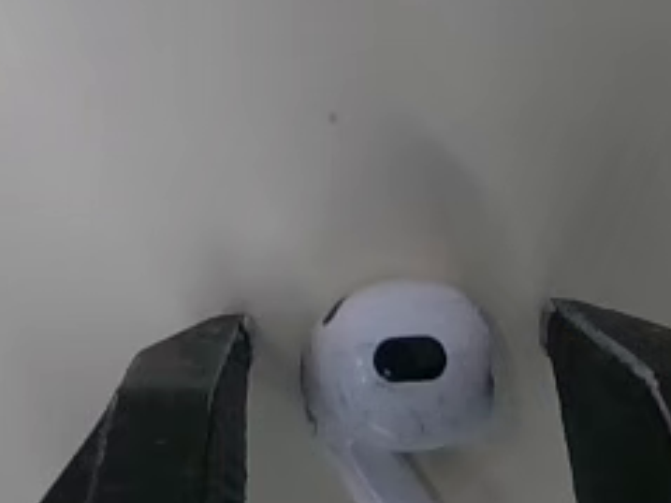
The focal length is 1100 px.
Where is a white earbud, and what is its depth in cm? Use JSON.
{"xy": [400, 377], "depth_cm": 9.4}
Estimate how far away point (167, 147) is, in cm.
9.7
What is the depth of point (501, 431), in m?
0.10
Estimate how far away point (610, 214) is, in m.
0.10
